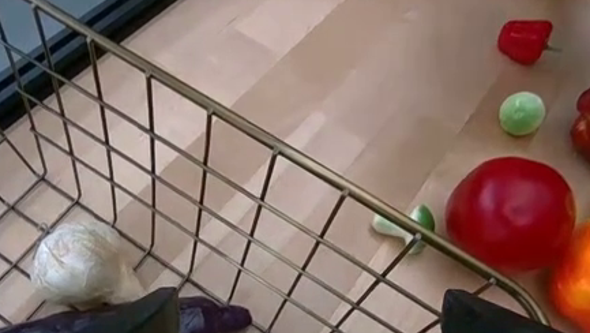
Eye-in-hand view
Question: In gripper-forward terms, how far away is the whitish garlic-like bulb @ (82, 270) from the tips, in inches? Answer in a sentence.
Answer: The gripper's remaining advance to be level with the whitish garlic-like bulb @ (82, 270) is 4.0 in.

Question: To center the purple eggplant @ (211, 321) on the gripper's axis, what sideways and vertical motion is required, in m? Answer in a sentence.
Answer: It's 0.042 m left and 0.065 m down in the gripper's frame.

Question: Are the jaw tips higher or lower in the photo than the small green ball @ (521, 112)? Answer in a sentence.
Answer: In the photo, the jaw tips appear lower than the small green ball @ (521, 112).

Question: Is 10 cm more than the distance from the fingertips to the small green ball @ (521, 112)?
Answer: no

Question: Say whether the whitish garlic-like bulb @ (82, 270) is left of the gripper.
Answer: yes

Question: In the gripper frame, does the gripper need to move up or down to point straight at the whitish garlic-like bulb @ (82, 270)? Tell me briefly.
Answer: You'd move down.

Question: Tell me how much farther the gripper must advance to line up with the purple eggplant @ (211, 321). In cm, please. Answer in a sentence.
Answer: Depth-wise, along the approach, the purple eggplant @ (211, 321) lies in front of the fingers by 10.2 cm.

